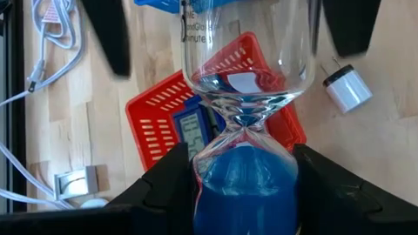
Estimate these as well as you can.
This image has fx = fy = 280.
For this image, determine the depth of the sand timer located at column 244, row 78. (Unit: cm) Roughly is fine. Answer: approximately 8 cm
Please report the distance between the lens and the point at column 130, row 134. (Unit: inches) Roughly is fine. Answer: approximately 14 in
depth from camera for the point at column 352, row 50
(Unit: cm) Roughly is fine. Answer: approximately 9 cm
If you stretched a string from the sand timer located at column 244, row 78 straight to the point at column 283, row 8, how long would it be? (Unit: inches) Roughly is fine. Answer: approximately 1 in
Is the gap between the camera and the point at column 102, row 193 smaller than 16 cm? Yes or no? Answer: no
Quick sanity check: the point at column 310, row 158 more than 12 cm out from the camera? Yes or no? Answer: no
